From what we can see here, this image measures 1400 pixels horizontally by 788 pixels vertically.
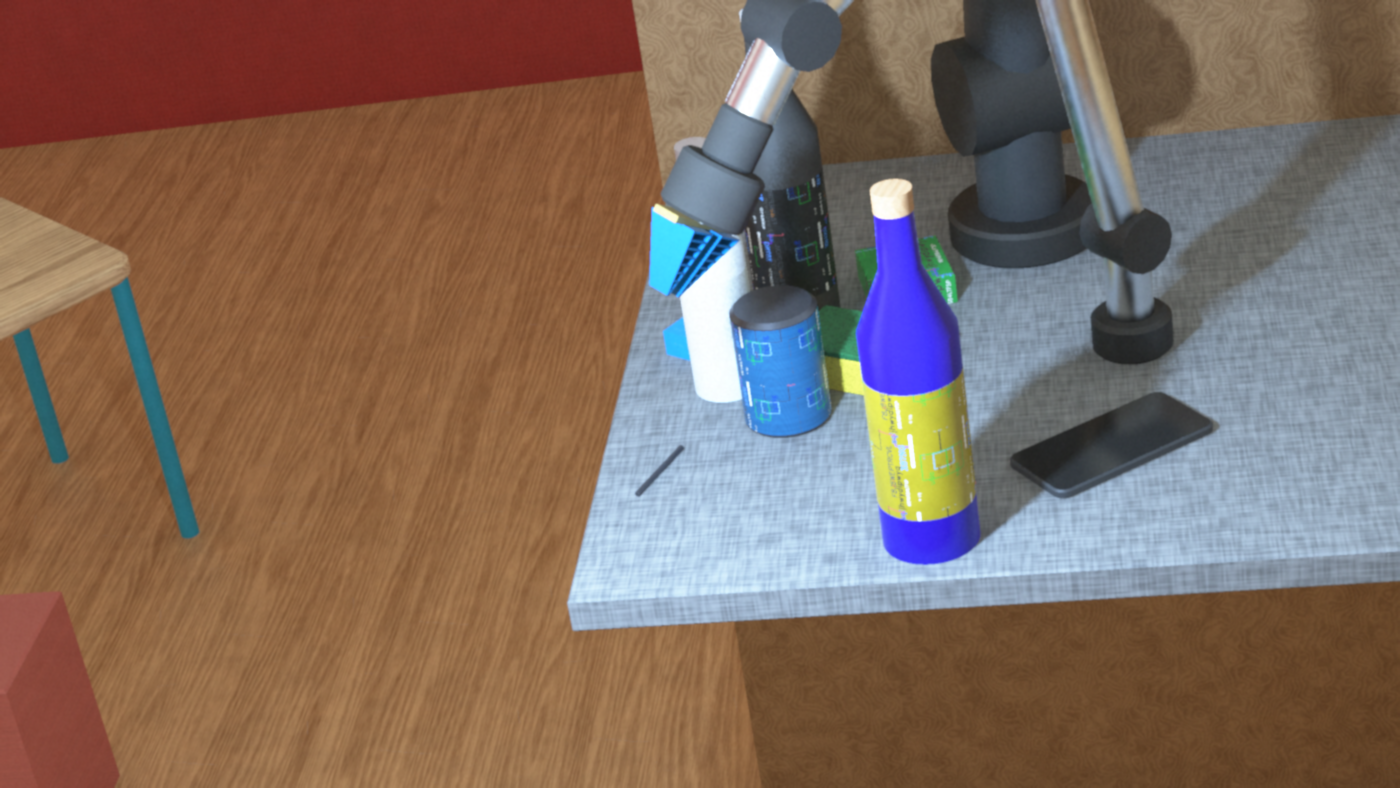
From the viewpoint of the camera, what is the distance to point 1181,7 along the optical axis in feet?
8.22

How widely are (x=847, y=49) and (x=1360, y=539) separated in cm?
85.3

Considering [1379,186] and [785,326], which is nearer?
[785,326]

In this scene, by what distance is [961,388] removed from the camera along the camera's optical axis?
192.4 centimetres

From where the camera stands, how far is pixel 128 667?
11.741 feet

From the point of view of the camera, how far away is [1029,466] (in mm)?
2061

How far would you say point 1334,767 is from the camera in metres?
2.95

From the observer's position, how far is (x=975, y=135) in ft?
7.58

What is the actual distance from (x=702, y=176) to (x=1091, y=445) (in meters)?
0.41

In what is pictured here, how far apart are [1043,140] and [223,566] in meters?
1.81

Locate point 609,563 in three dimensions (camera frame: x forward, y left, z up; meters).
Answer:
(2.040, 0.071, -0.134)

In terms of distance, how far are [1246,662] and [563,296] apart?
1770mm

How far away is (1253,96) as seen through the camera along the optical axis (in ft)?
8.35

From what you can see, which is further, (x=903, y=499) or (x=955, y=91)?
(x=955, y=91)

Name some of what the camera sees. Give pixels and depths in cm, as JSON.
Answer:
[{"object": "bottle", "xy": [915, 396], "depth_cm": 190.1}]

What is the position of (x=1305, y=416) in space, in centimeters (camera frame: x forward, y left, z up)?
(208.2, -48.7, -1.8)

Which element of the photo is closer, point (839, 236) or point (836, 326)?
point (836, 326)

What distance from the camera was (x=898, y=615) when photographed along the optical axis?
114.14 inches
